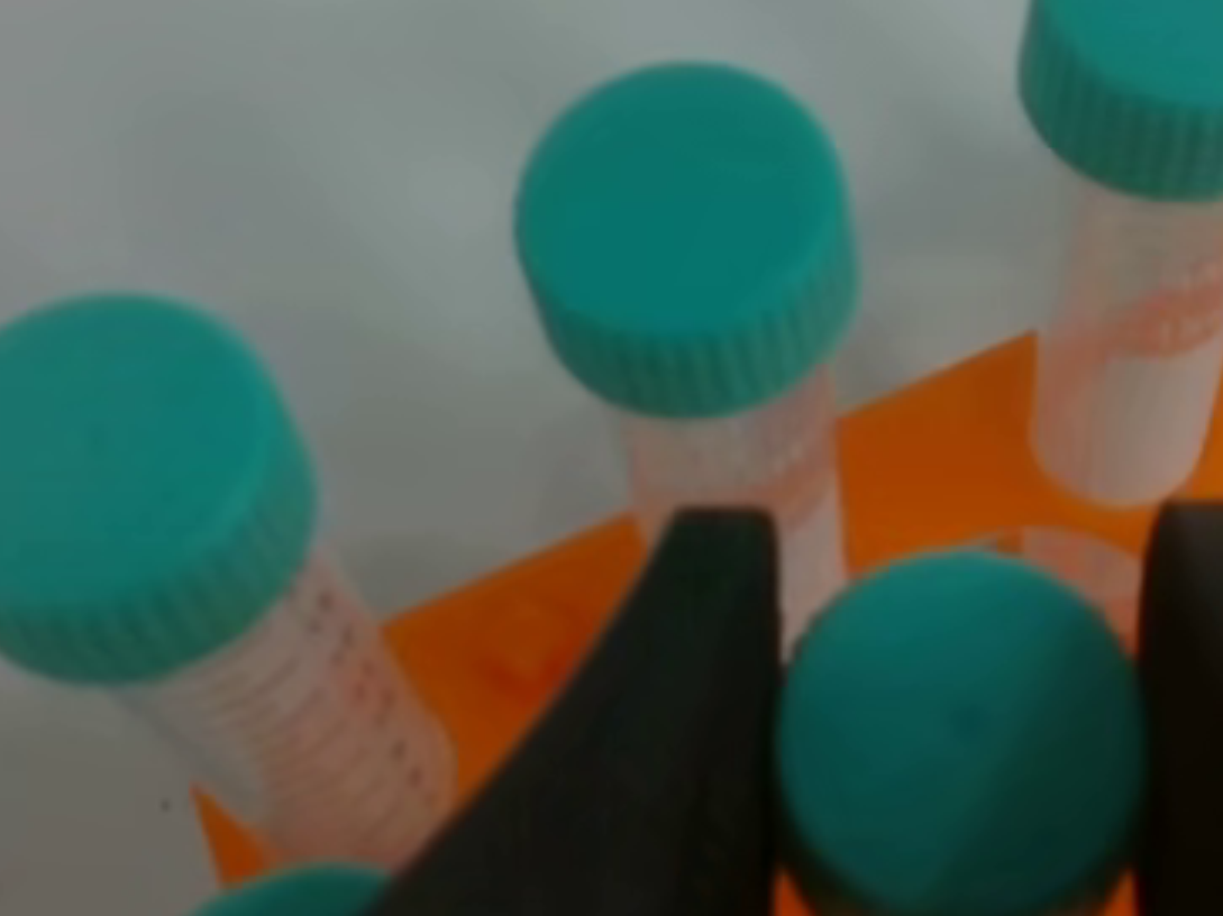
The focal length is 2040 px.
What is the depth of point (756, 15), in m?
0.296
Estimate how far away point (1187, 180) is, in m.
0.138
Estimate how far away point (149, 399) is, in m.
0.120
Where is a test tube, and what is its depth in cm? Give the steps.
Location: (961, 752)
Endpoints: (779, 752), (1143, 752)
Size in the image = 1143 − 779 = 364 px
Physical size ≈ 1.9 cm
Distance from the camera = focal length × physical size ÷ size in the image = 2040 × 1.9 ÷ 364 = 10.6 cm
